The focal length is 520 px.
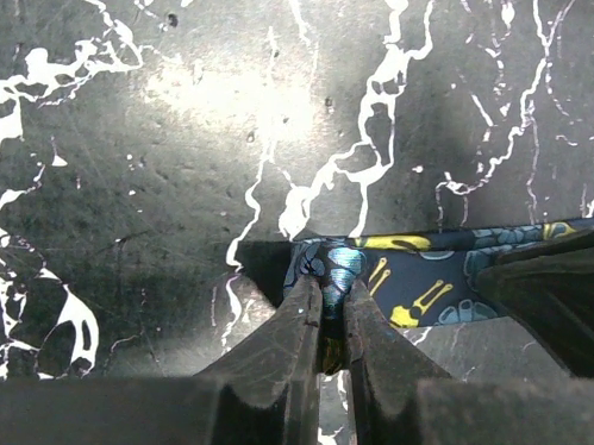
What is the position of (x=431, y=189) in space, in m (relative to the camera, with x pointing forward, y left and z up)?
(0.222, -0.059, 0.014)

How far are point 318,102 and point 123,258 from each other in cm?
9.3

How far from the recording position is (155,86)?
184 millimetres

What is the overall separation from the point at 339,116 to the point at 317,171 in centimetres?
2.4

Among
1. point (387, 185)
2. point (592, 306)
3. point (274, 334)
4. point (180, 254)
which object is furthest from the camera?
point (387, 185)

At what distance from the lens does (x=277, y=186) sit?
7.94 inches

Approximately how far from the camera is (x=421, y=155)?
8.60 inches

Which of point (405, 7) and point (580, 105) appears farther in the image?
point (580, 105)

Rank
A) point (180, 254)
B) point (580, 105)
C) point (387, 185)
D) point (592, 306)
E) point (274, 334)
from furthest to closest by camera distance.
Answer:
1. point (580, 105)
2. point (387, 185)
3. point (180, 254)
4. point (592, 306)
5. point (274, 334)

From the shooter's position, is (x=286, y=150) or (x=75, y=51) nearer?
(x=75, y=51)

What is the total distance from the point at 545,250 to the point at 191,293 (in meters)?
0.14

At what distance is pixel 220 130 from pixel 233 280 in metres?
0.06

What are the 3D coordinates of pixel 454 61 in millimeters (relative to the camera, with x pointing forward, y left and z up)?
(218, -68, 70)

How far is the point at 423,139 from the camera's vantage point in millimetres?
218

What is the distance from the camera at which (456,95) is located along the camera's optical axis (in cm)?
22.0

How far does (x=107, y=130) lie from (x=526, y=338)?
8.34 inches

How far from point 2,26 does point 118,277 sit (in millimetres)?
88

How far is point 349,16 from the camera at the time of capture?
20.2 centimetres

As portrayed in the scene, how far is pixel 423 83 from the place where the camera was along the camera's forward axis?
215 millimetres

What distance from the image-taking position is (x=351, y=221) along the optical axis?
213 millimetres

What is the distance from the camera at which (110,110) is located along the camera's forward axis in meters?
0.18

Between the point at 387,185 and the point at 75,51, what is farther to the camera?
the point at 387,185

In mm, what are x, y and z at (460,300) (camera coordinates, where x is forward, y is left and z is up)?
(220, -72, -34)
